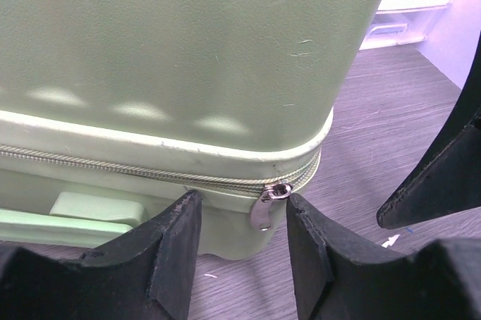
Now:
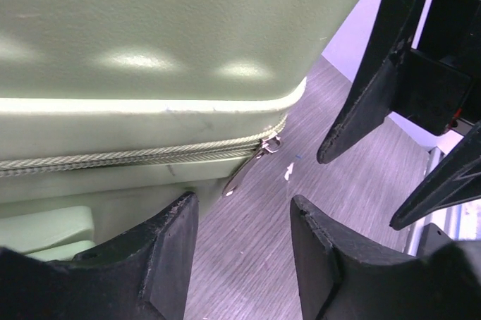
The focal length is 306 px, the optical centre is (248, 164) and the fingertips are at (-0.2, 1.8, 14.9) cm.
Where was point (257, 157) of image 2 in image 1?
[262, 200]
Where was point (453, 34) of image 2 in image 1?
out of view
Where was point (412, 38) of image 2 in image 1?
out of view
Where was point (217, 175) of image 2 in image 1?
[237, 209]
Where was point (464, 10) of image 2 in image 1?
out of view
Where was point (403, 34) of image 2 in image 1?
out of view
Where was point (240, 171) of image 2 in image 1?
[253, 209]
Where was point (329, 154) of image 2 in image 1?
[388, 218]
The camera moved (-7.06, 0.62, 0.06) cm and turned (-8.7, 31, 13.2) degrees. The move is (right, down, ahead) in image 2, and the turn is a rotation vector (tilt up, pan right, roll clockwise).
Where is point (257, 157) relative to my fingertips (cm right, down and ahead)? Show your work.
Same point in image 1: (262, 200)
Lens distortion: small
Corrected for the turn = (262, 200) rotated by (8.7, -31, -13.2) degrees = (88, 171)
Shift in x = 88 - 257 = -169 px
Pixels from centre = 88 - 248 = -160 px
Depth = (focal length · move right - pixels from centre · move ahead) / shift = (306 · (-7.06) - (-160) · 0.06) / (-169) = (-2160.36 - (-9.6)) / (-169) = -2150.76 / (-169) = 12.7 cm
Right of the camera = (x - centre x) · depth / focal length = (257 - 248) · 12.7 / 306 = 0.4 cm
Down from the camera = (y - centre y) · depth / focal length = (157 - 164) · 12.7 / 306 = -0.3 cm
From the fingertips = (right, down, depth) - fingertips = (0.4, -0.3, 12.7) - (-0.2, 1.8, 14.9) = (0.6, -2.1, -2.2) cm
Between the fingers? no
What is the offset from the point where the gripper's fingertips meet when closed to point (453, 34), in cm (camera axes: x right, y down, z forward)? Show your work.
Same point in image 1: out of view, so can't triangulate
Depth ≈ 18.0 cm
Right of the camera ≈ 12.3 cm
Down from the camera ≈ -7.8 cm
From the fingertips = (right, down, depth) - fingertips = (12.3, -7.8, 18.0) - (-0.2, 1.8, 14.9) = (12.5, -9.6, 3.1) cm
Between the fingers? no
